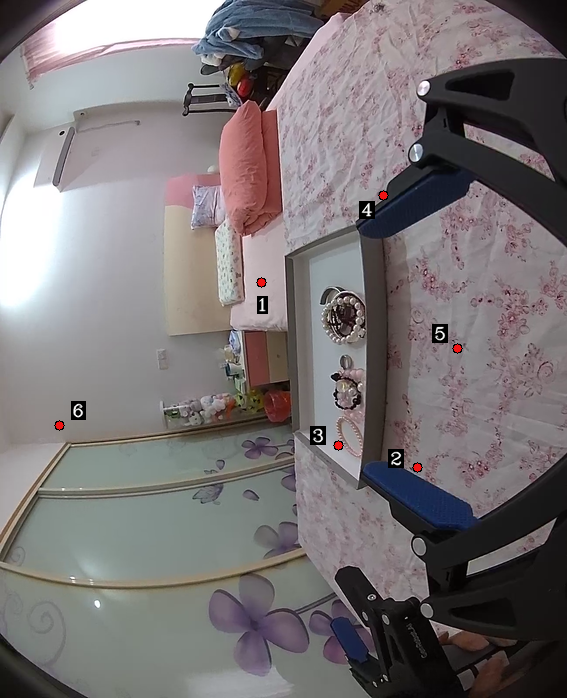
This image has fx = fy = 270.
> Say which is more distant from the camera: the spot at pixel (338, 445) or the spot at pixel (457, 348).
The spot at pixel (338, 445)
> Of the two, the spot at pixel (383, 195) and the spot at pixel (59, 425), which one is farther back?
The spot at pixel (59, 425)
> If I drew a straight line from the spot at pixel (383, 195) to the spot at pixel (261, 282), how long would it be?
135.3 centimetres
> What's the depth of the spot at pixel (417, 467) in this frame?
25.5 centimetres
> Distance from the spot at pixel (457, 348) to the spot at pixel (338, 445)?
26.5 centimetres
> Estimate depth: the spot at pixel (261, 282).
156.8 centimetres
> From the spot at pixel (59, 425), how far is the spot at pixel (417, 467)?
284.0 centimetres
